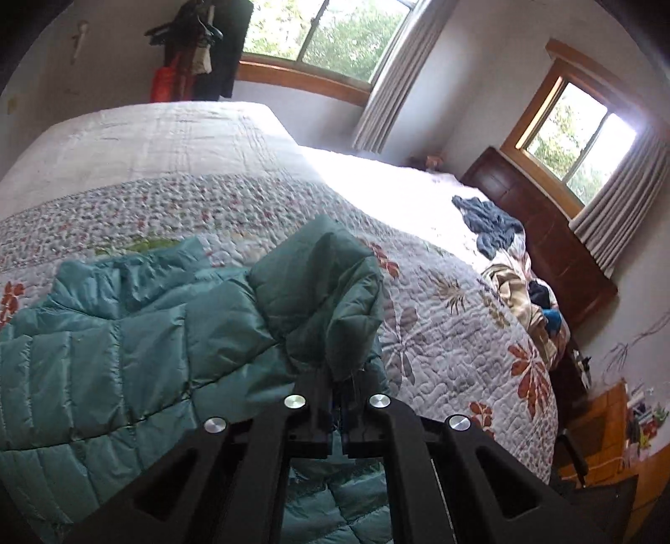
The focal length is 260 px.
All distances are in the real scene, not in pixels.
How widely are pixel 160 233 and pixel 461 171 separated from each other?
2.783 meters

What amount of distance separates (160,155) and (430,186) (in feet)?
5.830

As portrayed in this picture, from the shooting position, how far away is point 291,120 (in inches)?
63.99

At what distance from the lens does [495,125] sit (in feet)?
6.003

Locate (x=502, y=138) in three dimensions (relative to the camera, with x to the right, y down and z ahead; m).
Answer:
(1.645, -1.443, 1.818)

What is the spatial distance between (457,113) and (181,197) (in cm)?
281.1

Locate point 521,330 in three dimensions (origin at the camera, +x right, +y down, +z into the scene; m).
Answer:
(0.380, 0.094, 0.418)

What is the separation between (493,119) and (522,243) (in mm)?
1378

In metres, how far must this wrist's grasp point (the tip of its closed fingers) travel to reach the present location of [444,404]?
0.232

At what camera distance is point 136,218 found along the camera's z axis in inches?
10.60

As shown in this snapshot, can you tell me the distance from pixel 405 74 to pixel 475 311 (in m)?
1.990

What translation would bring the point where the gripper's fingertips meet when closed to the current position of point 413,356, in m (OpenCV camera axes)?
(0.099, 0.058, 0.179)

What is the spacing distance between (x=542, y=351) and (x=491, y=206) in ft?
4.023

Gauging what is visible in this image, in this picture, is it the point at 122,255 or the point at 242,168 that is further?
the point at 242,168

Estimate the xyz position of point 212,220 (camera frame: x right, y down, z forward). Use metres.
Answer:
(-0.169, -0.088, 0.316)

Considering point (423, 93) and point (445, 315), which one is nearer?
point (445, 315)

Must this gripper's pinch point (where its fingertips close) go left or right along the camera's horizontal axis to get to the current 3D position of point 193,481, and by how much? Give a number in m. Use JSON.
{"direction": "left", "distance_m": 0.031}

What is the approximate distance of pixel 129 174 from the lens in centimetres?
32.7

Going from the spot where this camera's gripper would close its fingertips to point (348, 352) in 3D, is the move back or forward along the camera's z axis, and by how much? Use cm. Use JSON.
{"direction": "back", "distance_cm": 4.8}

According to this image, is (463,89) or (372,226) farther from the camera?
(463,89)

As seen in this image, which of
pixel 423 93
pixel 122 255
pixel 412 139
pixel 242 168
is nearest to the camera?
pixel 122 255

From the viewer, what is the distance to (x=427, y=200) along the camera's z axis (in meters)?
1.507

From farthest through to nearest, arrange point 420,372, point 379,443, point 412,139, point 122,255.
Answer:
point 412,139 > point 420,372 > point 122,255 > point 379,443

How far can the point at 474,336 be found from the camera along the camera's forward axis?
371 mm

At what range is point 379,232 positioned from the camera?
46.4cm

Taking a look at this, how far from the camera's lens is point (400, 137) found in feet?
6.774

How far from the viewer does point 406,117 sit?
188.7cm
